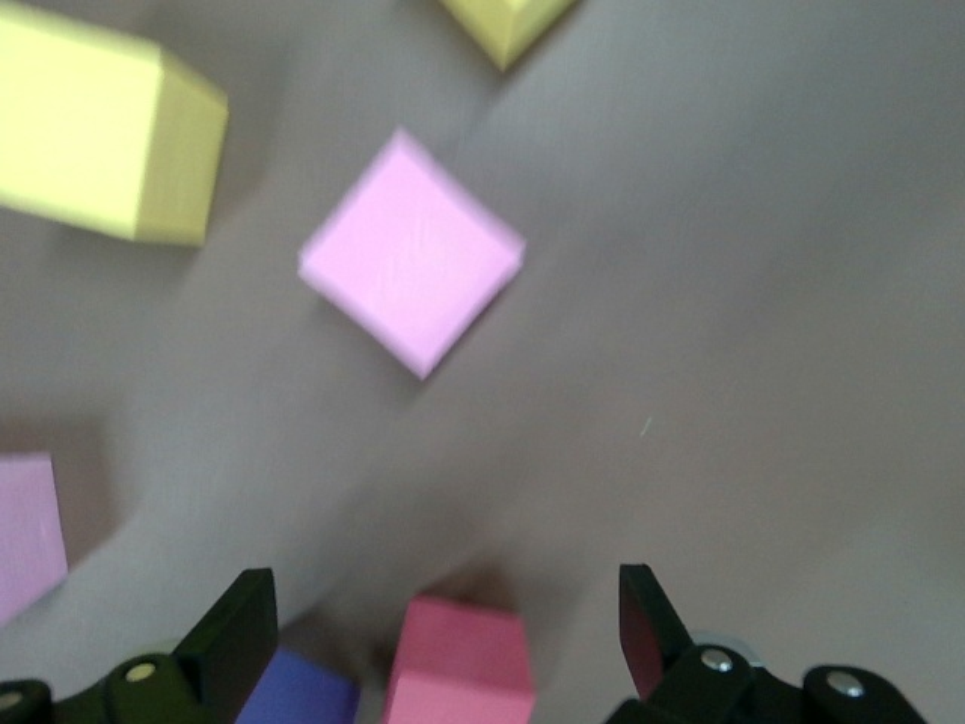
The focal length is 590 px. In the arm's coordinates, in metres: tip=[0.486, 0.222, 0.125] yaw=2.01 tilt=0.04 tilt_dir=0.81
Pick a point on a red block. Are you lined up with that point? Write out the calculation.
Red block: at (460, 664)
Spot straight below the gripper: (458, 445)
Error right in the picture ≈ 0.001 m
Error up in the picture ≈ -0.090 m
Picture right, in the arm's axes = (cos(yaw), sin(yaw)) = (cos(2.01), sin(2.01)) = (-0.425, 0.905)
Picture up, in the arm's axes = (-sin(yaw), cos(yaw)) = (-0.905, -0.425)
Move = error right × picture right + error up × picture up = 0.001 × (-0.425, 0.905) + (-0.090) × (-0.905, -0.425) = (0.081, 0.039) m
Goal = tip + move = (0.486, 0.222) + (0.081, 0.039) = (0.567, 0.261) m
Length of the move = √(0.081² + 0.039²) = 0.090 m
Lined up (within 0.02 m)? 0.090 ≥ 0.02, so no
